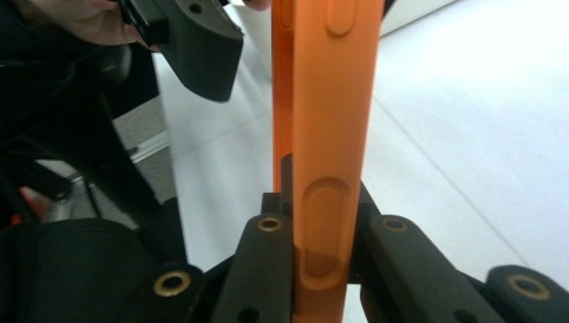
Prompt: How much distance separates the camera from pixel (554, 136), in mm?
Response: 205

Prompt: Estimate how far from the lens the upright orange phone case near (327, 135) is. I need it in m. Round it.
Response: 0.06

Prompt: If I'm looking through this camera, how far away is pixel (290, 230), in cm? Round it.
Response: 7

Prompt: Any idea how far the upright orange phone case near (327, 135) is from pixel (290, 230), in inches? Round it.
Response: 1

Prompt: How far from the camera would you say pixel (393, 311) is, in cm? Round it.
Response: 6

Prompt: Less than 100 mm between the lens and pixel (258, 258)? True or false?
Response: True.

